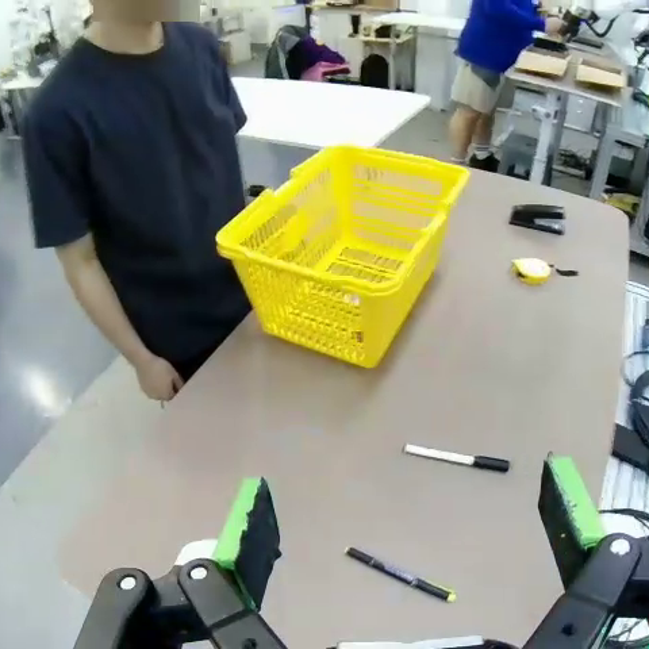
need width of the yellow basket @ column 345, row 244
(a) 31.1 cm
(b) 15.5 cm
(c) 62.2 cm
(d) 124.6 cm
(a)
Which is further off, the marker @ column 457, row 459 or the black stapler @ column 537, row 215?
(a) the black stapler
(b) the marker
(a)
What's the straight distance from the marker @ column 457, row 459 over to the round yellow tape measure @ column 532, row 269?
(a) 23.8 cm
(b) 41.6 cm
(b)
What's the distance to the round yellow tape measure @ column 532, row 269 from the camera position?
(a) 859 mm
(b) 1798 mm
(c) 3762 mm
(a)
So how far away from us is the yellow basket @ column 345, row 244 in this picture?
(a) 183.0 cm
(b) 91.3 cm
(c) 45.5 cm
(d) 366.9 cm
(b)
